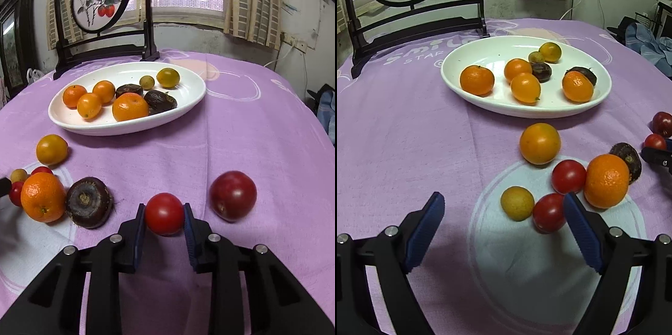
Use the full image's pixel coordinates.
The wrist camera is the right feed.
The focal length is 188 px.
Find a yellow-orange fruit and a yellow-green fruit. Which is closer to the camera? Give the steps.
Yellow-orange fruit: pixel (539, 142), depth ≈ 15.6 cm
Yellow-green fruit: pixel (517, 202), depth ≈ 13.1 cm
Comparison: 13.1 < 15.6
Closer to the camera: yellow-green fruit
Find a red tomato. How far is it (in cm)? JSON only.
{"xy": [548, 217], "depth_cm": 12.2}
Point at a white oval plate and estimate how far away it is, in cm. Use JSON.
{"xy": [472, 98], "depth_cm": 18.8}
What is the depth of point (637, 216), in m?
0.135
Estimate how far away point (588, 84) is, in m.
0.210
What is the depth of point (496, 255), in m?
0.122
